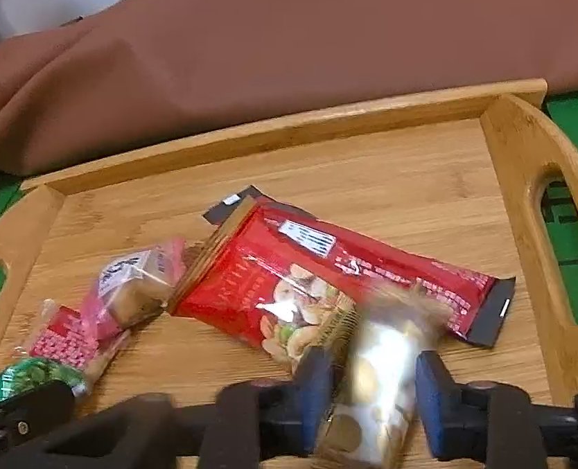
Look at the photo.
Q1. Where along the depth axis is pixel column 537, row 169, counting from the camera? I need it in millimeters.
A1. 219 millimeters

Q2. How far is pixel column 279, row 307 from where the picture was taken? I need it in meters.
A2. 0.187 meters

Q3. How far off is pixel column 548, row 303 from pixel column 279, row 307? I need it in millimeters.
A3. 105 millimeters

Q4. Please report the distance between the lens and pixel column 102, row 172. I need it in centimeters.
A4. 34.6 centimeters

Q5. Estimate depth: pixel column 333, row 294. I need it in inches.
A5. 7.3 inches

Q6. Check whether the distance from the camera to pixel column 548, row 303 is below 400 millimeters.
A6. yes

